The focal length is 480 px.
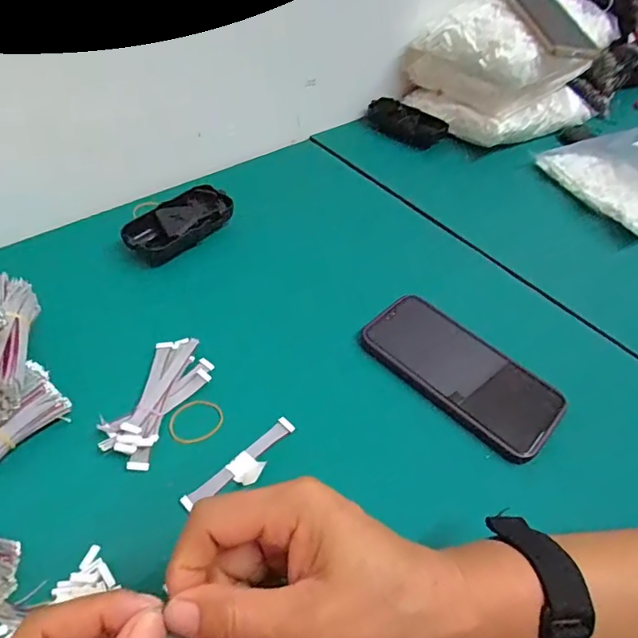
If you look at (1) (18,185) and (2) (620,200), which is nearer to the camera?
(1) (18,185)

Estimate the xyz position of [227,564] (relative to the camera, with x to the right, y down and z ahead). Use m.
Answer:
(-0.040, 0.107, 0.211)

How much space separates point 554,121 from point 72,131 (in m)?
0.639

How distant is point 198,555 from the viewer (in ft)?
0.642

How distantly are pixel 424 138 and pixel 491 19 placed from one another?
0.526 ft

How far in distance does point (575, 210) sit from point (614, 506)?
1.143 ft

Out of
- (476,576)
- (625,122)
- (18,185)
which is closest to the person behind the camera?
(476,576)

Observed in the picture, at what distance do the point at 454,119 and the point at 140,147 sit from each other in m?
0.421

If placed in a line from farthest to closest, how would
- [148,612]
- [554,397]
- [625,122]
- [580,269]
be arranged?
1. [625,122]
2. [580,269]
3. [554,397]
4. [148,612]

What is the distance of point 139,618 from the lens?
0.183 m

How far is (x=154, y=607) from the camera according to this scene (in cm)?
18.7

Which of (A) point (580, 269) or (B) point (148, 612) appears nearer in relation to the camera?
(B) point (148, 612)

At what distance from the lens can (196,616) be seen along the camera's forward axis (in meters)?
0.184

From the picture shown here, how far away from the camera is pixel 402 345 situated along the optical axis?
1.465 ft

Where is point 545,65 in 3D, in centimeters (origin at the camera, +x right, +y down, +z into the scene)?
(27.7, -30.9, 57.4)

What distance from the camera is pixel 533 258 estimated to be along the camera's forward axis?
726mm

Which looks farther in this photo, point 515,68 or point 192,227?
point 515,68

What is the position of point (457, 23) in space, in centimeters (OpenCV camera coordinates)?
(17.8, -38.0, 60.7)

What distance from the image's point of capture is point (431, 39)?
2.058 feet

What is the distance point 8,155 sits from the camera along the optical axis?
0.452 metres

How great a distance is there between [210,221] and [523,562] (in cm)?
39.1

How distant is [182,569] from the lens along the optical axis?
0.196 meters

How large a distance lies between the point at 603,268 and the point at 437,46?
1.187ft
